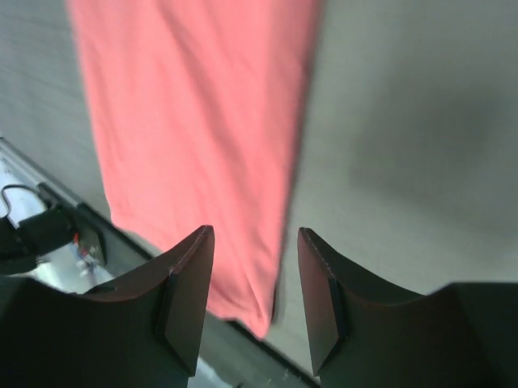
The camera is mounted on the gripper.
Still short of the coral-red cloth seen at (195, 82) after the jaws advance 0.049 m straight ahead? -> Yes.
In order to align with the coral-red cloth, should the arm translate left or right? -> That's left.
